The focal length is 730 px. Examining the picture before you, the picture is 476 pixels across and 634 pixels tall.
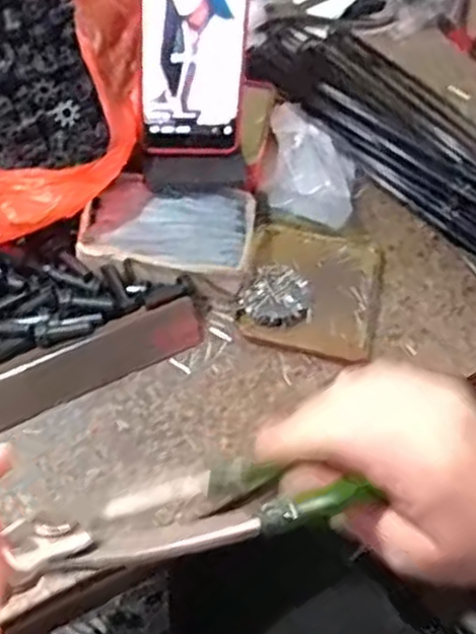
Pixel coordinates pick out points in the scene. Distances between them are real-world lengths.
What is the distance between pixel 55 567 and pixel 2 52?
0.46 meters

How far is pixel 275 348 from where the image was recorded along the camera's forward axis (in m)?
0.55

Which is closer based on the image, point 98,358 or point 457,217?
point 98,358

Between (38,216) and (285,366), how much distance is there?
0.21m

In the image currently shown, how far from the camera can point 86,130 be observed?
54.4 centimetres

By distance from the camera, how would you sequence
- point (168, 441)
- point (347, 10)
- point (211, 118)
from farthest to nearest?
point (347, 10) > point (211, 118) > point (168, 441)

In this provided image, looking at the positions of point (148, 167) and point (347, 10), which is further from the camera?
point (347, 10)

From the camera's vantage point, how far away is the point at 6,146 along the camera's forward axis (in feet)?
1.79

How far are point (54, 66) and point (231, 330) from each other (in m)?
0.24

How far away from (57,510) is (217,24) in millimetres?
357

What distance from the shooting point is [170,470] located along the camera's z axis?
0.49m

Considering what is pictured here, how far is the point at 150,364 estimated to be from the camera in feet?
1.75

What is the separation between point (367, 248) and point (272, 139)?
119 mm

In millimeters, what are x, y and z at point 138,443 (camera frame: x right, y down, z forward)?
(-68, 86, 490)

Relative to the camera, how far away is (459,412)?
0.29 meters

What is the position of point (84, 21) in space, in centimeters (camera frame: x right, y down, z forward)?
(-11.0, -21.1, 53.2)

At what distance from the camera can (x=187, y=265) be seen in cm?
54.5

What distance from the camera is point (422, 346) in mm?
566

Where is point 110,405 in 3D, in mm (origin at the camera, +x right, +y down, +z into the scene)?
(-90, 62, 504)

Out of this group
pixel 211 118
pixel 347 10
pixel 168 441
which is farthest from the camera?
pixel 347 10

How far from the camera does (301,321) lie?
57.0cm

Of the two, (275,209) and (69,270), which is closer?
(69,270)

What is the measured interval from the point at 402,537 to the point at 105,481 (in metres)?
0.25
